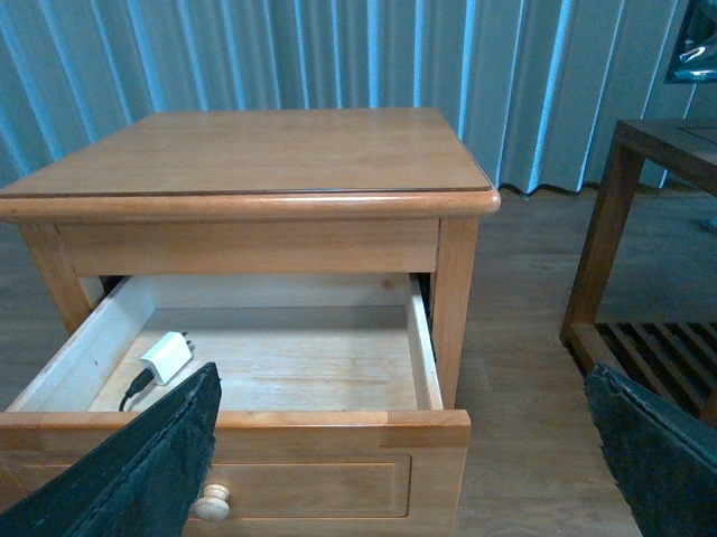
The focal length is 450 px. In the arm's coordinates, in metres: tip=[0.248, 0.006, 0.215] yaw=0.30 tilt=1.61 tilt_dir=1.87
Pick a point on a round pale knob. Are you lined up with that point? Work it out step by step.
Round pale knob: at (210, 508)
Going straight down, the gripper lands at: (393, 513)
Gap right in the picture ~ -0.119 m
Gap up in the picture ~ 0.119 m
Picture right, in the arm's axes = (cos(yaw), sin(yaw)) = (cos(0.30), sin(0.30)) = (0.955, 0.296)
Picture up, in the arm's axes = (-sin(yaw), cos(yaw)) = (-0.296, 0.955)
Move = gap right * picture right + gap up * picture up = -0.119 * (0.955, 0.296) + 0.119 * (-0.296, 0.955) = (-0.149, 0.078) m
Target = tip + move = (0.248, 0.006) + (-0.149, 0.078) = (0.099, 0.084) m
Distance to move = sqrt((-0.149)**2 + 0.078**2) = 0.168 m
Lined up (within 0.02 m)? 0.168 >= 0.02, so no
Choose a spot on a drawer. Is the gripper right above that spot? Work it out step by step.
Drawer: at (340, 442)
Going straight down, the gripper lands at: (393, 513)
Gap right in the picture ~ -0.026 m
Gap up in the picture ~ 0.134 m
Picture right, in the arm's axes = (cos(yaw), sin(yaw)) = (cos(0.30), sin(0.30)) = (0.955, 0.296)
Picture up, in the arm's axes = (-sin(yaw), cos(yaw)) = (-0.296, 0.955)
Move = gap right * picture right + gap up * picture up = -0.026 * (0.955, 0.296) + 0.134 * (-0.296, 0.955) = (-0.064, 0.120) m
Target = tip + move = (0.248, 0.006) + (-0.064, 0.120) = (0.184, 0.126) m
Distance to move = sqrt((-0.064)**2 + 0.120**2) = 0.136 m
Lined up (within 0.02 m)? 0.136 >= 0.02, so no
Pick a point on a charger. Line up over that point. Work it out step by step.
Charger: at (170, 352)
Going straight down, the gripper lands at: (393, 513)
Gap right in the picture ~ -0.215 m
Gap up in the picture ~ 0.298 m
Picture right, in the arm's axes = (cos(yaw), sin(yaw)) = (cos(0.30), sin(0.30)) = (0.955, 0.296)
Picture up, in the arm's axes = (-sin(yaw), cos(yaw)) = (-0.296, 0.955)
Move = gap right * picture right + gap up * picture up = -0.215 * (0.955, 0.296) + 0.298 * (-0.296, 0.955) = (-0.294, 0.221) m
Target = tip + move = (0.248, 0.006) + (-0.294, 0.221) = (-0.046, 0.227) m
Distance to move = sqrt((-0.294)**2 + 0.221**2) = 0.368 m
Lined up already (within 0.02 m)? 0.368 >= 0.02, so no
